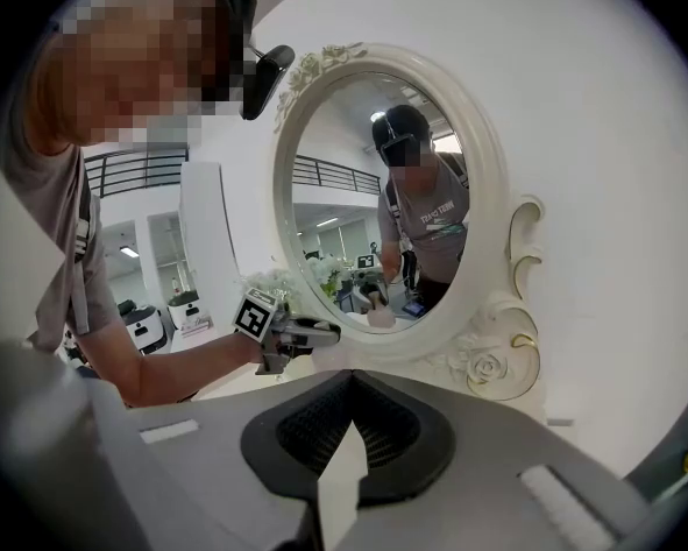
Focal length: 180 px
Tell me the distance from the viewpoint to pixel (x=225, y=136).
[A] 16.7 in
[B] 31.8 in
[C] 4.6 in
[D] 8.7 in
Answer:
B
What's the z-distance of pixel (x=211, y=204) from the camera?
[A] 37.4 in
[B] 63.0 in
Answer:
A
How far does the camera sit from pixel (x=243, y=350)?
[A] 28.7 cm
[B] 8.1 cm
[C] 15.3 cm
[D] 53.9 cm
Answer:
A
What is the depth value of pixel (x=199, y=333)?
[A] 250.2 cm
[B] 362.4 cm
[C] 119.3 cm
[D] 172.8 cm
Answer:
C
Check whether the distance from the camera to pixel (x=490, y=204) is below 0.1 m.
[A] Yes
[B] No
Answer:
B
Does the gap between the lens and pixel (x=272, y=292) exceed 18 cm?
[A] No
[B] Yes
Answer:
B
